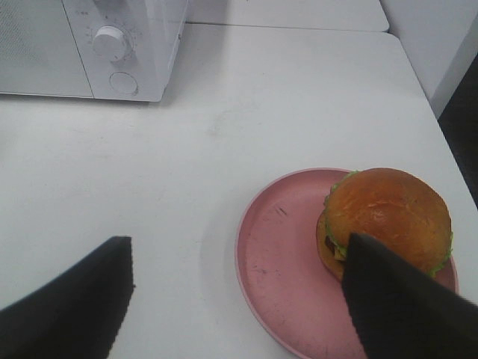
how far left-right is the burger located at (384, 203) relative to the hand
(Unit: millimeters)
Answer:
115 millimeters right
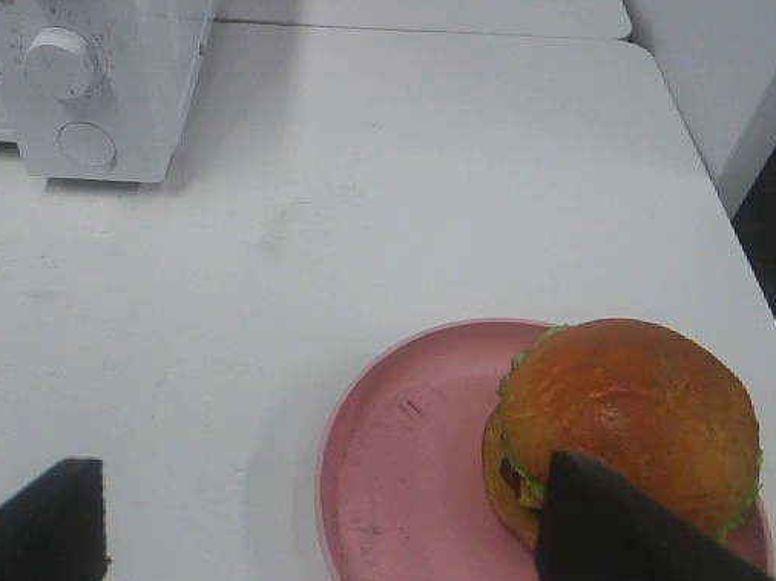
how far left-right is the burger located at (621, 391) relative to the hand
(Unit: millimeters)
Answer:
115 millimeters right
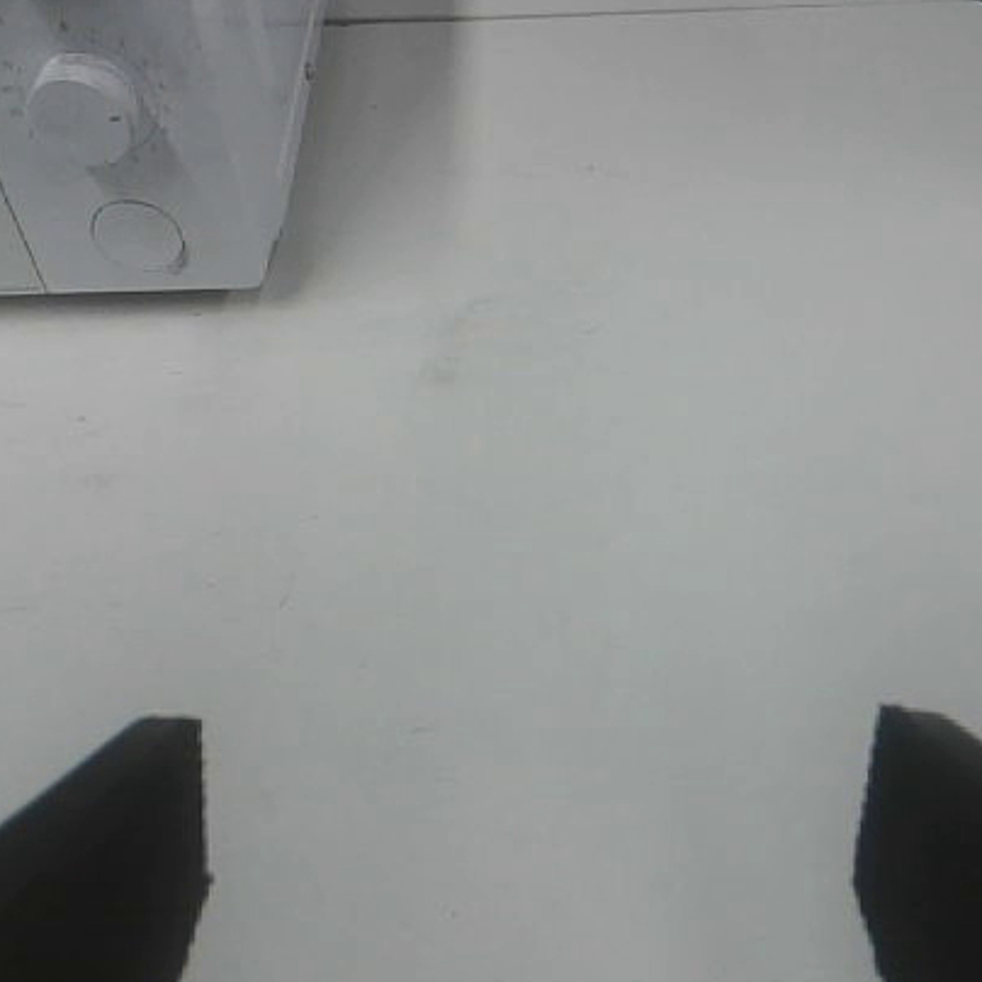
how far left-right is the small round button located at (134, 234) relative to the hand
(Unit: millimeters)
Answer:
153 millimeters left
